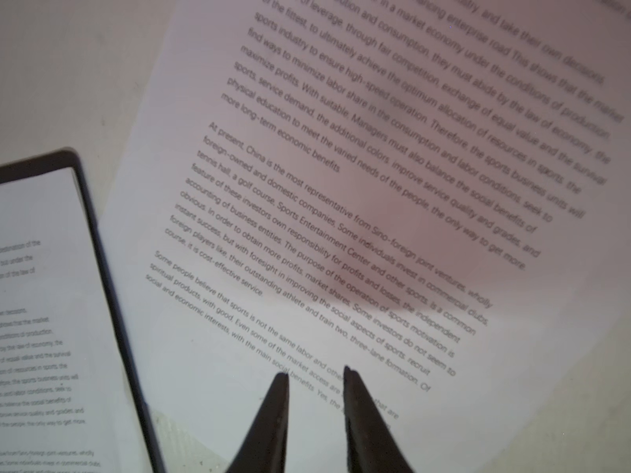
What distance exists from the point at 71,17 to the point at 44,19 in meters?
0.01

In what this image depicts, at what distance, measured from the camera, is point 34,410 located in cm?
15.3

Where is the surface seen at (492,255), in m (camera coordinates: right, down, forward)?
(0.072, 0.007, 0.109)

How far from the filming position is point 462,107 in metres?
0.10

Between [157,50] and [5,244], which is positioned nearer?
[157,50]

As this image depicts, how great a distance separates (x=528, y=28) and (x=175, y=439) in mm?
237

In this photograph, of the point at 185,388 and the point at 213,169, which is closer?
the point at 213,169

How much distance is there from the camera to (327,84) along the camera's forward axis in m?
0.11

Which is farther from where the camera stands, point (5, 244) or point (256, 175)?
point (5, 244)

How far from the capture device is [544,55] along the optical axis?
3.78 inches

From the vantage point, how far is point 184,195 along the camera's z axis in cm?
12.3

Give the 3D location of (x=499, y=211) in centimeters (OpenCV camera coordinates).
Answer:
(7.3, -0.9, 10.6)

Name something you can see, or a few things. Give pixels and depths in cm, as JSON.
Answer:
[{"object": "loose files", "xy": [358, 184], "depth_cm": 11.2}]

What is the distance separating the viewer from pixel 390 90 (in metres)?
0.10

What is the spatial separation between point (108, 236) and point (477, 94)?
17.4cm

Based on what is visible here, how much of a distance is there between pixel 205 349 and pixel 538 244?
15.5cm

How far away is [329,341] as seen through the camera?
12.5 cm

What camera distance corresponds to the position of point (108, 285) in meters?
0.14
